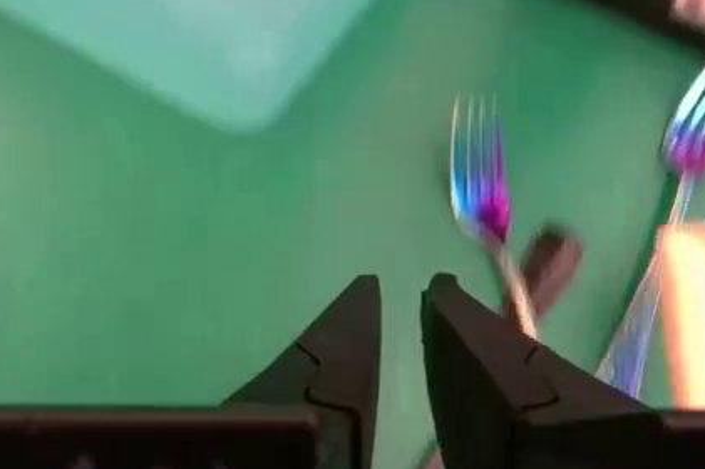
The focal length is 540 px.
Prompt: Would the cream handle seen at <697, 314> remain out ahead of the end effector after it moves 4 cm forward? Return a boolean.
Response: true

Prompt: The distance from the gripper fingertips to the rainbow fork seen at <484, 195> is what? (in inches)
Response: It measures 4.8 in.

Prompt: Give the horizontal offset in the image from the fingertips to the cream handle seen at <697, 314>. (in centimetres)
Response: Should be 11.6 cm to the right.

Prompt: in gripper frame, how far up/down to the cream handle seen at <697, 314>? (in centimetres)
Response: Shift 4.8 cm down.

